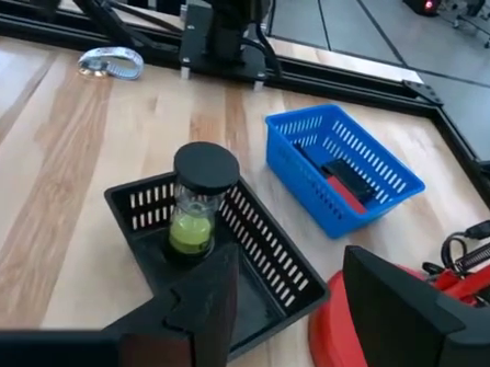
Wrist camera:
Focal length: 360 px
Is 40 cm more than the distance from the fingertips to the black tray at (283, 290)? Answer yes or no.
Answer:
yes
